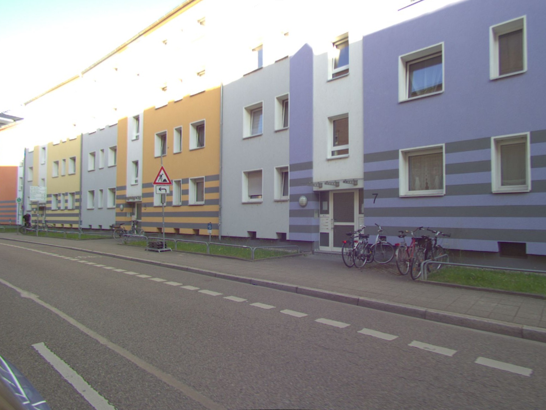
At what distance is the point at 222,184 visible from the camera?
1571 cm

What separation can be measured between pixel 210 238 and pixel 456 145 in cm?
1057

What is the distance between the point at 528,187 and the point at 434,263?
9.91 ft

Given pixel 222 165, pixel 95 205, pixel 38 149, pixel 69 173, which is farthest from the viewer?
pixel 38 149

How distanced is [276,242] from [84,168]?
19772mm

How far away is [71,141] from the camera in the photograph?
2790 cm

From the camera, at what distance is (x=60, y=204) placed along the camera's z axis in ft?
94.4

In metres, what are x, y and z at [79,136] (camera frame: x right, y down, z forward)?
(-15.20, -5.25, 27.12)

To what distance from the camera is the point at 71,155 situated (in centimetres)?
2783

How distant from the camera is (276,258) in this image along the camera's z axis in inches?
439

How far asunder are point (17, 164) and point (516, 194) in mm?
49657

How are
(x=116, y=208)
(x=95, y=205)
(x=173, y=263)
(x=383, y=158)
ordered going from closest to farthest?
(x=383, y=158), (x=173, y=263), (x=116, y=208), (x=95, y=205)

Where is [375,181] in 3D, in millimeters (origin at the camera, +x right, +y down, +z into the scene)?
(3161, -694, 10437)

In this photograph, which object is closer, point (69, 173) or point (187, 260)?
point (187, 260)

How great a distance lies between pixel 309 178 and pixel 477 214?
5.52m

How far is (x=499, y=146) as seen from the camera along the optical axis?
847 cm

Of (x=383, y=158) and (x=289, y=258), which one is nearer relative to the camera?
(x=383, y=158)

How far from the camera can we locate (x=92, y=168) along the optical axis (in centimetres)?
2614

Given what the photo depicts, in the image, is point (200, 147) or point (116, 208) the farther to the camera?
point (116, 208)

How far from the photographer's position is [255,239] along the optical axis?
47.8 ft

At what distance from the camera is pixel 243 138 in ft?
48.6

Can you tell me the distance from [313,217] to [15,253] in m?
12.3

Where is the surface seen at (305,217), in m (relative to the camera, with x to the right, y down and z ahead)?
(1.20, 0.45, 12.30)
